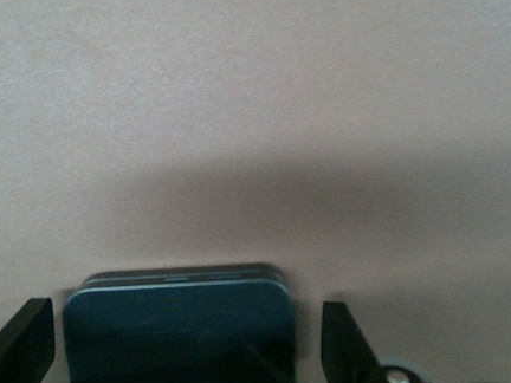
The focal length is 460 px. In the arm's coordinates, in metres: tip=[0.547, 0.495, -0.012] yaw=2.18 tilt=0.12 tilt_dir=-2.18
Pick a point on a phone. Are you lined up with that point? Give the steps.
Phone: at (186, 348)
Going straight down, the gripper lands at: (191, 312)
Offset right in the picture ~ 0.001 m
Offset up in the picture ~ -0.004 m
Picture right, in the arm's axes = (cos(yaw), sin(yaw)) = (cos(2.18), sin(2.18)) = (-0.572, 0.820)
Picture up, in the arm's axes = (-sin(yaw), cos(yaw)) = (-0.820, -0.572)
Move = offset right * picture right + offset up * picture up = 0.001 * (-0.572, 0.820) + (-0.004) * (-0.820, -0.572) = (0.003, 0.003) m
Goal = tip + move = (0.547, 0.495) + (0.003, 0.003) = (0.550, 0.498) m
Distance to move = sqrt(0.003**2 + 0.003**2) = 0.004 m
Lined up (within 0.02 m)? 0.004 < 0.02, so yes
